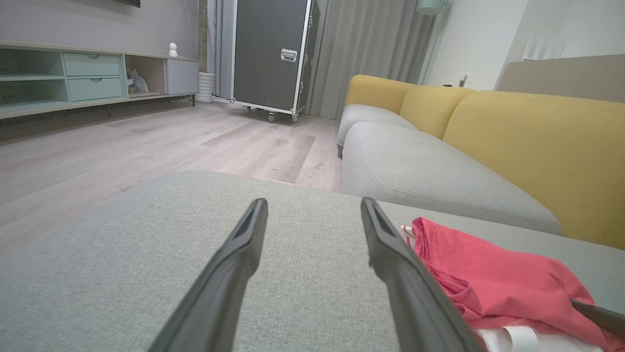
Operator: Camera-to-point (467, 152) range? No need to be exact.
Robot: 1.2 m
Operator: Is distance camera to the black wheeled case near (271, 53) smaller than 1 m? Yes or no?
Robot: no
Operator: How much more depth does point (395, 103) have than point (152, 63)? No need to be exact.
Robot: 0.5 m
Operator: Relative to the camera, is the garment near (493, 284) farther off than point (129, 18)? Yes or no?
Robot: no
